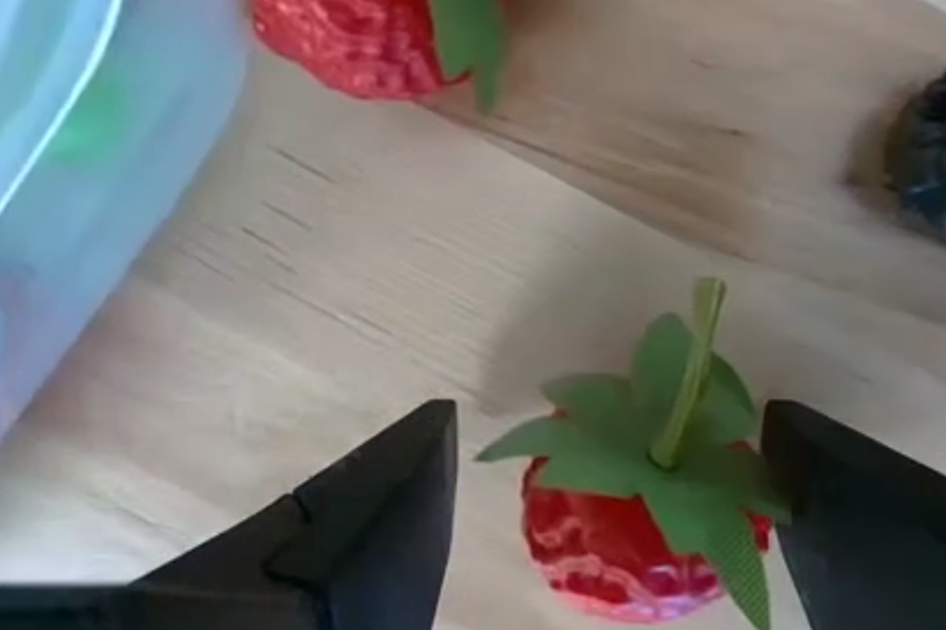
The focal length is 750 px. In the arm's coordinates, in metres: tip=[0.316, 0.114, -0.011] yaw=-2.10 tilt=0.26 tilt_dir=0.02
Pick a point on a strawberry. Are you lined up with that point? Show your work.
Strawberry: at (637, 492)
Spot straight below the gripper: (626, 440)
Offset right in the picture ≈ 0.003 m
Offset up in the picture ≈ -0.001 m
Picture right, in the arm's axes = (cos(yaw), sin(yaw)) = (cos(-2.10), sin(-2.10)) = (-0.505, -0.863)
Picture up, in the arm's axes = (-sin(yaw), cos(yaw)) = (0.863, -0.505)
Move = offset right × picture right + offset up × picture up = 0.003 × (-0.505, -0.863) + (-0.001) × (0.863, -0.505) = (-0.002, -0.002) m
New position = tip + move = (0.316, 0.114) + (-0.002, -0.002) = (0.314, 0.112) m
Distance to move = √((-0.002)² + (-0.002)²) = 0.003 m
Lined up (within 0.02 m)? 0.003 < 0.02, so yes
